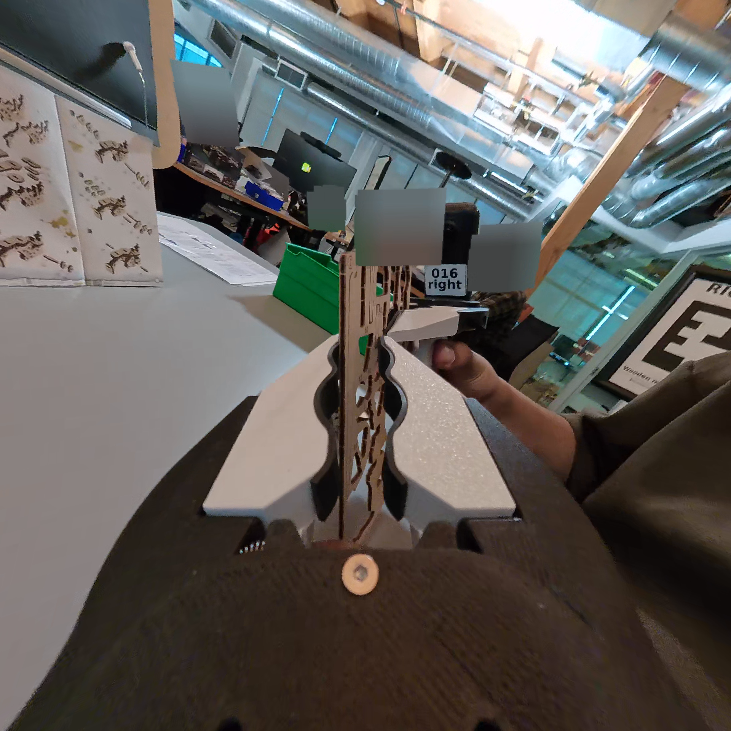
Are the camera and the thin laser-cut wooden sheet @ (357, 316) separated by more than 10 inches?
No
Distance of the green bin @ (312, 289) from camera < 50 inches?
Yes
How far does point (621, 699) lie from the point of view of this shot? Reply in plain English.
The distance between the lens and point (621, 699) is 1.5 inches.
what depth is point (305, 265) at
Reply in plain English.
From the lens, point (305, 265) is about 21.9 inches away.
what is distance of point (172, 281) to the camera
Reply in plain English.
Point (172, 281) appears at a camera distance of 16.8 inches.
